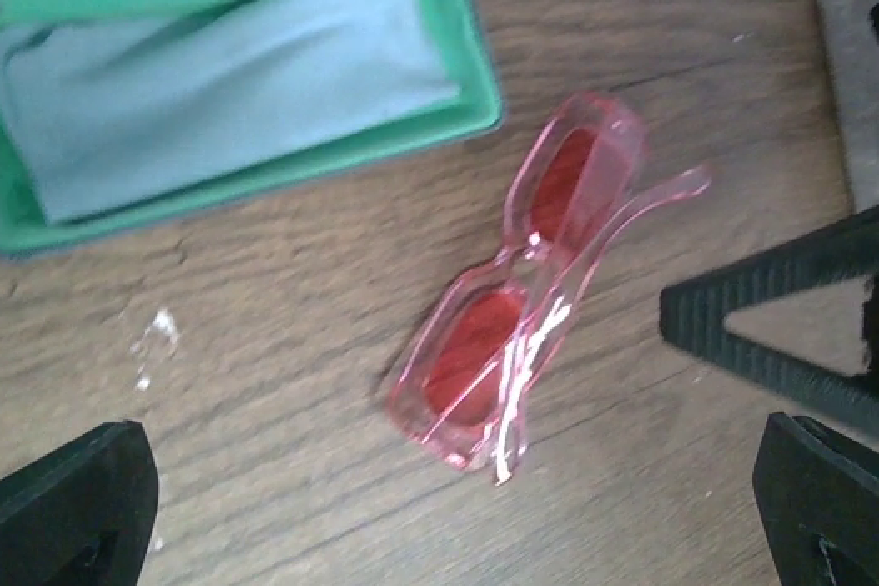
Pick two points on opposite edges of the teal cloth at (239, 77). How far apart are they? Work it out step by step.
Physical size ≈ 13.0 cm
Edges: (7, 131), (426, 34)
Size in the image = √((426 - 7)² + (131 - 34)²) = 430 px
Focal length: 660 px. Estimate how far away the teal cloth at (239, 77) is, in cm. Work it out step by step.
Depth = focal length · physical size / size in the image = 660 · 13.0 / 430 = 20.0 cm
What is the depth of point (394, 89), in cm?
22.3
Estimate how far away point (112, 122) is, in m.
0.188
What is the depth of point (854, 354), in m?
0.324
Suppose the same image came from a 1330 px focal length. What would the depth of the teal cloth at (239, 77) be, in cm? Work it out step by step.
Depth = focal length · physical size / size in the image = 1330 · 13.0 / 430 = 40.2 cm
